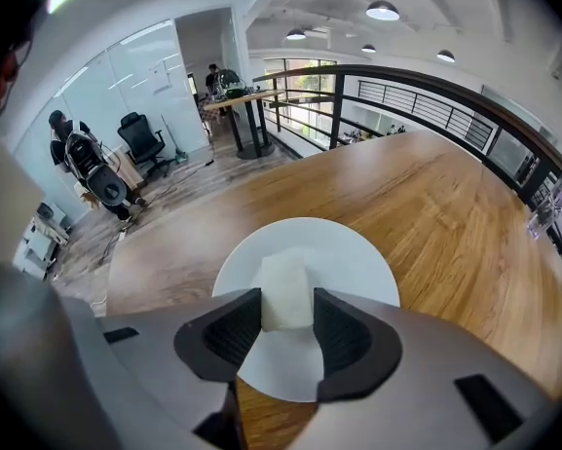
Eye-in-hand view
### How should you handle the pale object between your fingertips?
Grip it gently and avoid squeezing it.

### Can you measure the round white plate at (357, 256) to pixel (190, 197)? No need to be exact.
The round white plate at (357, 256) and pixel (190, 197) are 176 centimetres apart.

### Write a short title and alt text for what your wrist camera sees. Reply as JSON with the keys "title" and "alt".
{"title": "Gripper Over a White Plate", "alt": "A gripper with dark fingertips holds a pale block-like object over a round white plate on a wooden table, with a railing and an office space in the background."}

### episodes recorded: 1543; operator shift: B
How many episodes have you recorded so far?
1543 episodes

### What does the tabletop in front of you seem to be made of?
Wood, or a wood-look surface.

